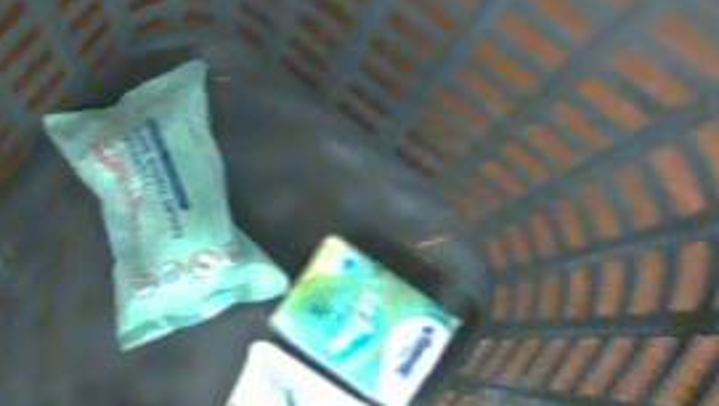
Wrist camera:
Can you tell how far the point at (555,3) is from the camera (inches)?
10.9 inches
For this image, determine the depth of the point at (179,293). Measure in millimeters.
386 millimeters
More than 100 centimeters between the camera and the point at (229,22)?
no
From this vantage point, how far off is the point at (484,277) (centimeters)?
43.5 centimeters
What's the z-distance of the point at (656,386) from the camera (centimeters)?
27.1 centimeters
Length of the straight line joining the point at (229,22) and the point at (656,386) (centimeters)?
26.1 centimeters
